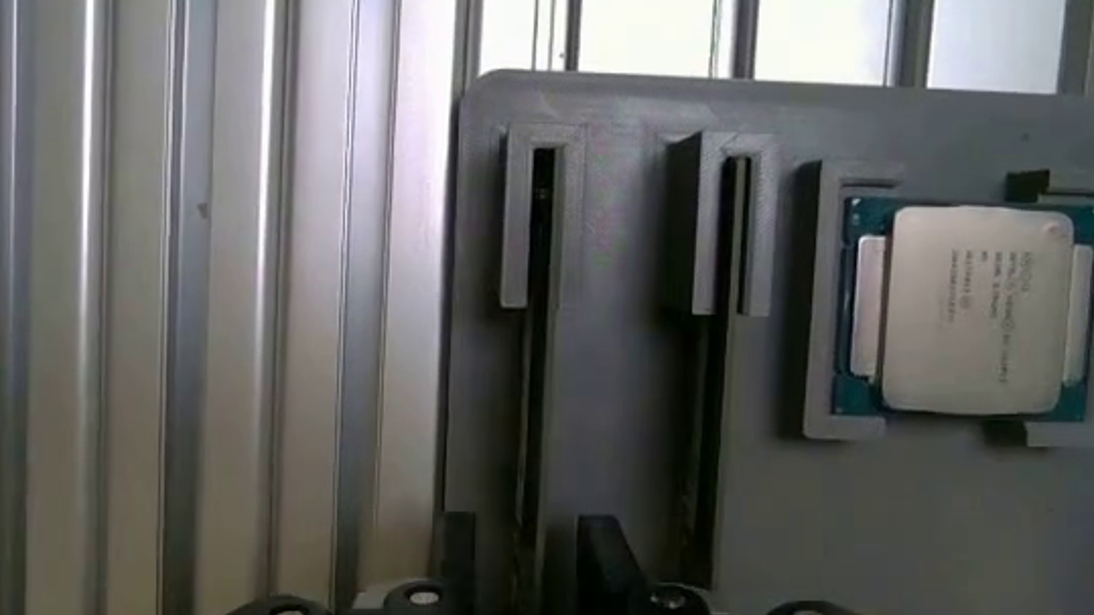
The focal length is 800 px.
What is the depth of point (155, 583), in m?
0.183
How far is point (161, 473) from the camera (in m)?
0.181
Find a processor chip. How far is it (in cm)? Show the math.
Pixel: (977, 301)
Edges: (969, 413), (983, 208)
Apparent span = √((983 − 969)² + (413 − 208)²) = 205 px
Physical span ≈ 4.1 cm
Distance = focal length × physical span ÷ apparent span = 800 × 4.1 ÷ 205 = 16.0 cm
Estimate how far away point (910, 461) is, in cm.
17.5
